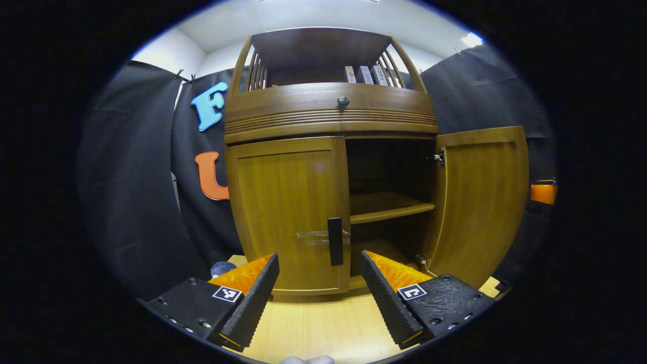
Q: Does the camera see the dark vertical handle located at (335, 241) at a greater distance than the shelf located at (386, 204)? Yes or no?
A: no
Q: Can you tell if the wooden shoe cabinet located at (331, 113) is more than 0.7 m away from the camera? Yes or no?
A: no
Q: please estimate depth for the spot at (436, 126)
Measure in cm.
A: 32.7
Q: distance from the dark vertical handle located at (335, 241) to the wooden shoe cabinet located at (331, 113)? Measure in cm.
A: 31.7
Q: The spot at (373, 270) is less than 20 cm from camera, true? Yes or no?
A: yes
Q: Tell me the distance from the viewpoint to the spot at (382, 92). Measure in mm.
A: 316
